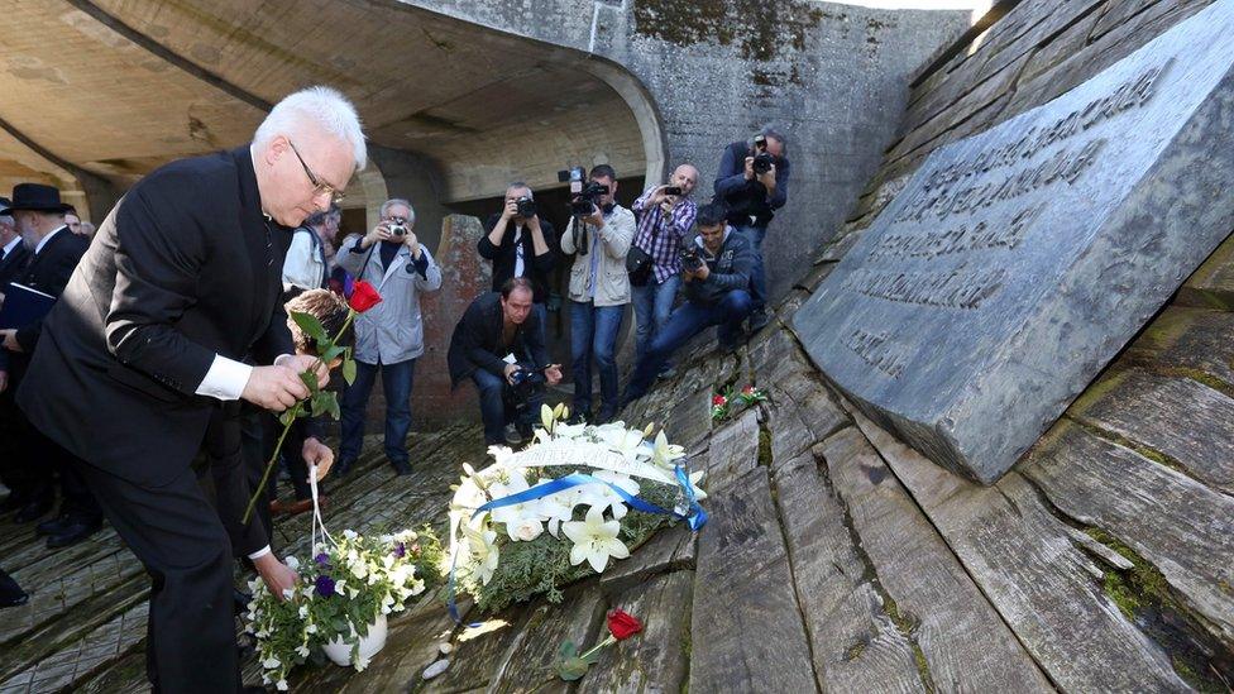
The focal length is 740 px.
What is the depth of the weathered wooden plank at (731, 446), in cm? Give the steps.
Endpoints: (756, 411), (710, 493)
Physical size ≈ 40.7 cm
Size in the image = √((756 - 710)² + (493 - 411)²) = 94 px
Distance from the camera = focal length · physical size / size in the image = 740 · 40.7 / 94 = 320.4 cm
